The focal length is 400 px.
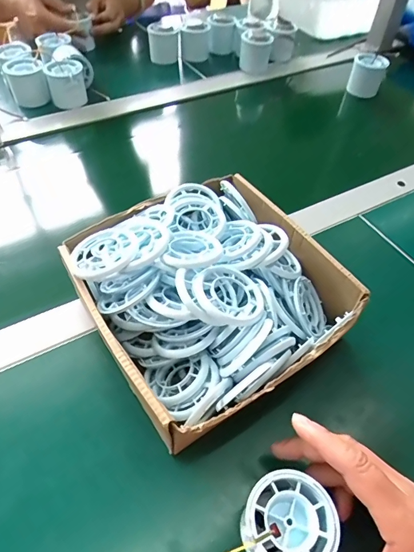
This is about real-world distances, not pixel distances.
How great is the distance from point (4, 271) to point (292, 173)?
86.7 cm

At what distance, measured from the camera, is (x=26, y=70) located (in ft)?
1.915

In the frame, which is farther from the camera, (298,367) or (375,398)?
(375,398)

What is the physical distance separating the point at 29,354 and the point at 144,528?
17.2cm

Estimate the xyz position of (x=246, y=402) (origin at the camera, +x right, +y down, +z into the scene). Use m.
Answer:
(0.026, 0.085, 0.267)

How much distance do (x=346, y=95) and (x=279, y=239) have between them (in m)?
0.496

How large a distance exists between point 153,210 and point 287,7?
81.5 centimetres

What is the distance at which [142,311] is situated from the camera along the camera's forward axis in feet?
1.038

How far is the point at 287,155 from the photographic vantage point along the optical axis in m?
1.070

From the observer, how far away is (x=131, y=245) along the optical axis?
1.048 ft

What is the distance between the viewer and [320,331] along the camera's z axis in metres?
0.351

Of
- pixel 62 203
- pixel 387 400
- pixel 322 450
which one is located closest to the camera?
pixel 322 450

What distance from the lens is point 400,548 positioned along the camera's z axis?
227 millimetres

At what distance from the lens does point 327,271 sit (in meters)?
0.346

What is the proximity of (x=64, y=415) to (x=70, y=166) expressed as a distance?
0.918 metres

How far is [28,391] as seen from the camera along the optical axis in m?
0.336

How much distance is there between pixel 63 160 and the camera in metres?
1.089

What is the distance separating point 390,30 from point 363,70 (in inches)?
8.37

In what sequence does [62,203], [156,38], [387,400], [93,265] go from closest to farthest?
[93,265], [387,400], [156,38], [62,203]

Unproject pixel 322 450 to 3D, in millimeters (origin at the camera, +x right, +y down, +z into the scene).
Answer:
(73, 111, 252)

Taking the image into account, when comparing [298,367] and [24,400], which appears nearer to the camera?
[298,367]

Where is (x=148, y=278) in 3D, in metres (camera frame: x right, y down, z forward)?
(-0.047, 0.002, 0.318)
